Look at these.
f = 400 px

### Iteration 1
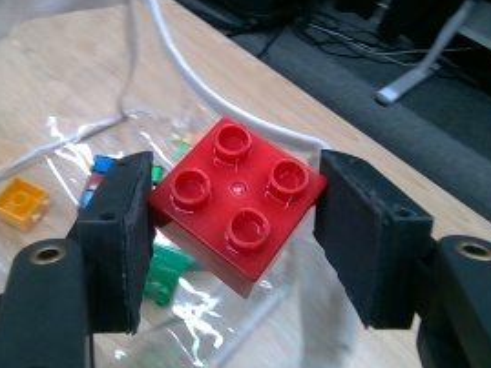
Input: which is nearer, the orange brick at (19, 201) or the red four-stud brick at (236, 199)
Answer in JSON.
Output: {"value": "red four-stud brick"}

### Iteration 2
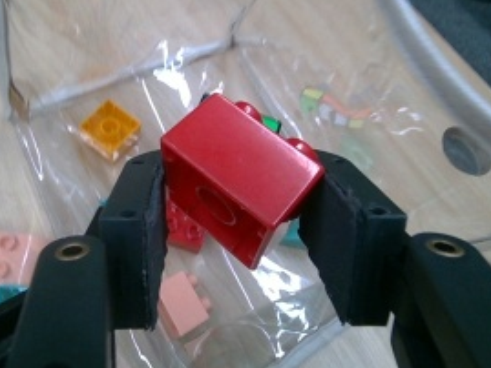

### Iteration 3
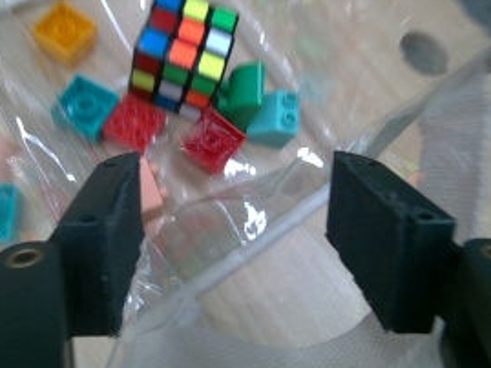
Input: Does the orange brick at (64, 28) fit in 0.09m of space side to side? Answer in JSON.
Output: {"value": true}
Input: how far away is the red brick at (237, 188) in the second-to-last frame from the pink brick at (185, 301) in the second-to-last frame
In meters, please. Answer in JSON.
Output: {"value_m": 0.161}
